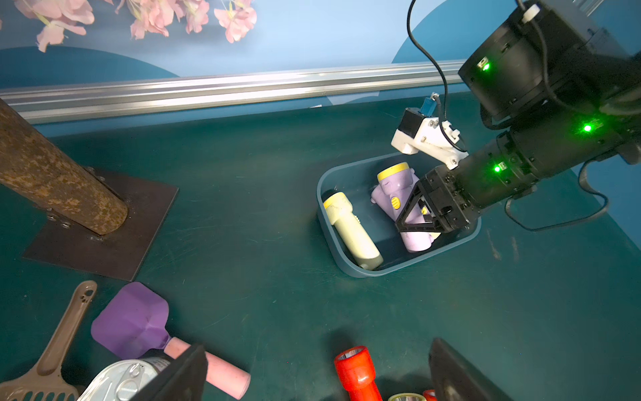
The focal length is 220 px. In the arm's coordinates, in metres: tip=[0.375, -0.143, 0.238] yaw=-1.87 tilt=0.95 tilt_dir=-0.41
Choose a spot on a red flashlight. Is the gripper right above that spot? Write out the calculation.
Red flashlight: at (357, 375)
Where the gripper would land: (289, 338)
Offset right in the image ≈ 0.076 m
Offset up in the image ≈ -0.035 m
Image right, in the arm's axes = (cos(yaw), sin(yaw)) = (cos(-1.87), sin(-1.87)) = (-0.295, -0.956)
Image up, in the arm's axes = (-sin(yaw), cos(yaw)) = (0.956, -0.295)
Move = offset right × image right + offset up × image up = 0.076 × (-0.295, -0.956) + (-0.035) × (0.956, -0.295) = (-0.056, -0.062) m
New position = tip + move = (0.375, -0.143) + (-0.056, -0.062) = (0.319, -0.205) m
Distance to move = √((-0.056)² + (-0.062)²) = 0.084 m
Lined up (within 0.02 m)? 0.084 ≥ 0.02, so no
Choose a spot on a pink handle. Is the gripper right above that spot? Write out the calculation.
Pink handle: at (226, 376)
Where the gripper would land: (289, 338)
Offset right in the image ≈ -0.070 m
Offset up in the image ≈ -0.034 m
Image right, in the arm's axes = (cos(yaw), sin(yaw)) = (cos(-1.87), sin(-1.87)) = (-0.295, -0.956)
Image up, in the arm's axes = (-sin(yaw), cos(yaw)) = (0.956, -0.295)
Move = offset right × image right + offset up × image up = -0.070 × (-0.295, -0.956) + (-0.034) × (0.956, -0.295) = (-0.012, 0.077) m
New position = tip + move = (0.375, -0.143) + (-0.012, 0.077) = (0.363, -0.066) m
Distance to move = √((-0.012)² + 0.077²) = 0.078 m
Lined up (within 0.02 m)? 0.078 ≥ 0.02, so no
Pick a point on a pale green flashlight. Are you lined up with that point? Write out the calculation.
Pale green flashlight: at (350, 230)
Where the gripper would land: (289, 338)
Offset right in the image ≈ 0.078 m
Offset up in the image ≈ 0.130 m
Image right, in the arm's axes = (cos(yaw), sin(yaw)) = (cos(-1.87), sin(-1.87)) = (-0.295, -0.956)
Image up, in the arm's axes = (-sin(yaw), cos(yaw)) = (0.956, -0.295)
Move = offset right × image right + offset up × image up = 0.078 × (-0.295, -0.956) + 0.130 × (0.956, -0.295) = (0.101, -0.113) m
New position = tip + move = (0.375, -0.143) + (0.101, -0.113) = (0.476, -0.256) m
Distance to move = √(0.101² + (-0.113)²) = 0.152 m
Lined up (within 0.02 m)? 0.152 ≥ 0.02, so no
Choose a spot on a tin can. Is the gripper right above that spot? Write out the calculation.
Tin can: at (128, 378)
Where the gripper would land: (289, 338)
Offset right in the image ≈ -0.154 m
Offset up in the image ≈ -0.032 m
Image right, in the arm's axes = (cos(yaw), sin(yaw)) = (cos(-1.87), sin(-1.87)) = (-0.295, -0.956)
Image up, in the arm's axes = (-sin(yaw), cos(yaw)) = (0.956, -0.295)
Move = offset right × image right + offset up × image up = -0.154 × (-0.295, -0.956) + (-0.032) × (0.956, -0.295) = (0.015, 0.157) m
New position = tip + move = (0.375, -0.143) + (0.015, 0.157) = (0.390, 0.014) m
Distance to move = √(0.015² + 0.157²) = 0.158 m
Lined up (within 0.02 m)? 0.158 ≥ 0.02, so no
